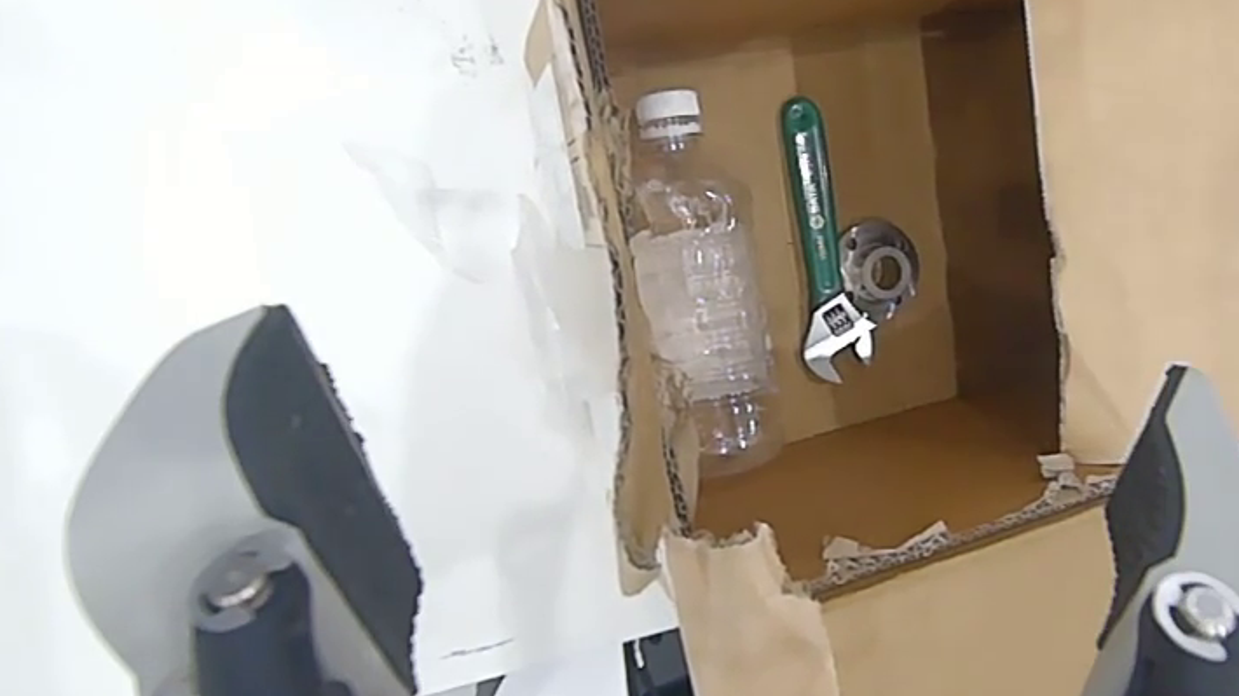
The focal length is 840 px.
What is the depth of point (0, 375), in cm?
34.9
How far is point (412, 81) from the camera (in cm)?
39.2
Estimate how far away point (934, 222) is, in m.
0.488
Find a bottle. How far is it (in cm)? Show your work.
Pixel: (691, 259)
Opposite edges: (664, 91), (733, 471)
Apparent size = √((733 - 664)² + (471 - 91)²) = 386 px
Actual size ≈ 18.9 cm
Depth = focal length × actual size / apparent size = 840 × 18.9 / 386 = 41.1 cm
